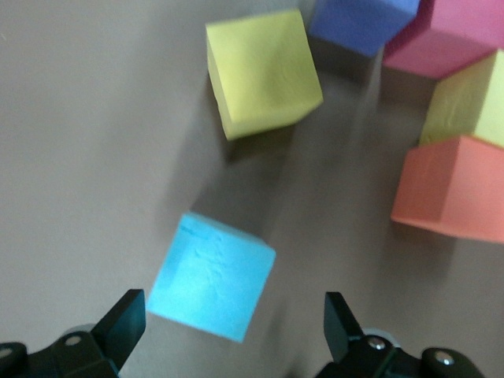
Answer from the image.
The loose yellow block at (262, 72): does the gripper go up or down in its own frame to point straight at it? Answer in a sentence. It's up in the gripper's frame.
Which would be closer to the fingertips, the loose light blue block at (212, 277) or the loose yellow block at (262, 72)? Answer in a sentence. Pretty sure it's the loose light blue block.
